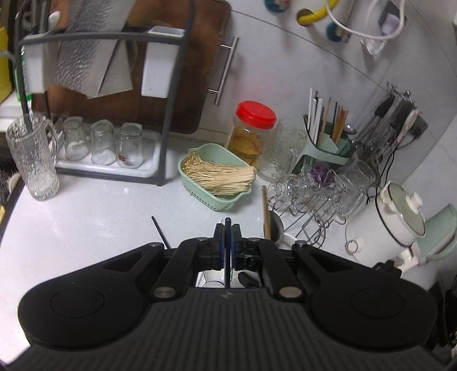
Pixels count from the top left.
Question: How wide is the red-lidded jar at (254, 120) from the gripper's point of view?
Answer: 82 millimeters

